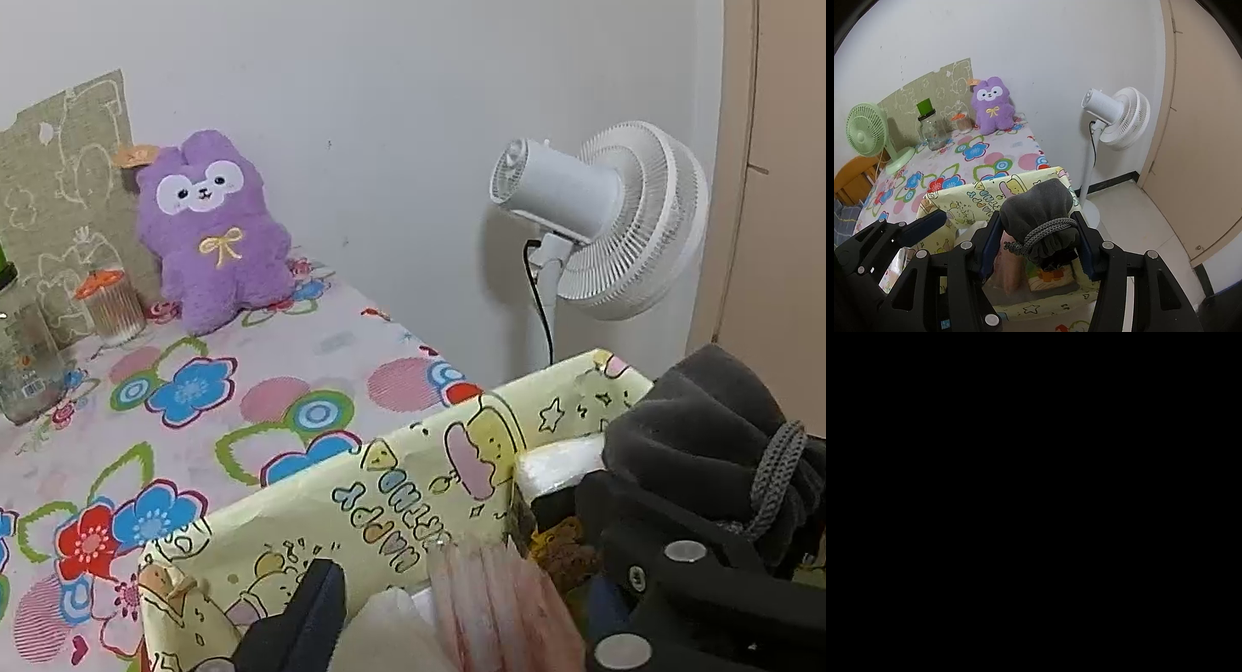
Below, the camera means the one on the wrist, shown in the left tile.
Which of the two, the yellow cartoon-print box at (425, 464) or the floral tablecloth at (60, 489), is further from the camera?
The floral tablecloth.
The pink tissue pack at (510, 642) vs the small orange-lidded jar at (110, 306): is the first one nearer the camera?
Yes.
Checking: how far is the point at (426, 452) from my camera right now?
About 0.18 m.
